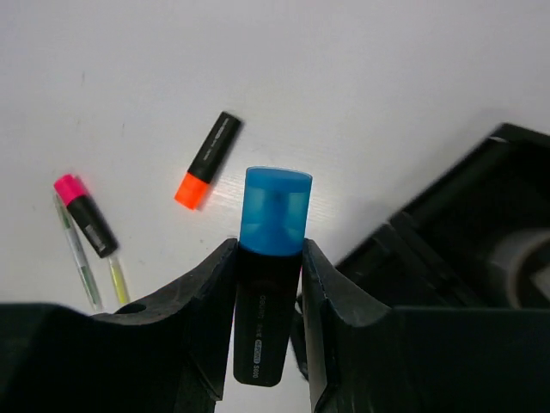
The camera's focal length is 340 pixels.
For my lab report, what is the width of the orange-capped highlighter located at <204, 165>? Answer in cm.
2.5 centimeters

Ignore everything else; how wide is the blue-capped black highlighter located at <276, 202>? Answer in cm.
2.6 centimeters

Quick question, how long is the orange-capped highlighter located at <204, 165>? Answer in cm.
10.3 centimeters

